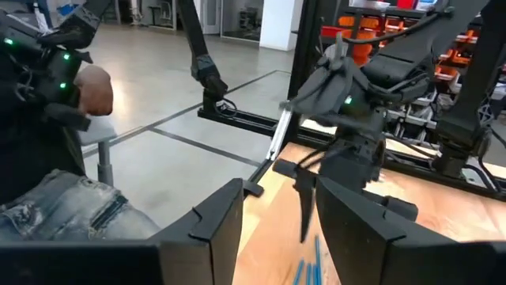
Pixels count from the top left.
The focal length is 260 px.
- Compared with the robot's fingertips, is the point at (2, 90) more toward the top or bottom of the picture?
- Top
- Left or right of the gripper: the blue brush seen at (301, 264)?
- Right
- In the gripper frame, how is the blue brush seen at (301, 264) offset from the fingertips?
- 53 mm right, then 219 mm down, then 173 mm forward
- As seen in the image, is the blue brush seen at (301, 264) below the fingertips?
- Yes
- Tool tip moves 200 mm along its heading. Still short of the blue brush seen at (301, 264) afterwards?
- No
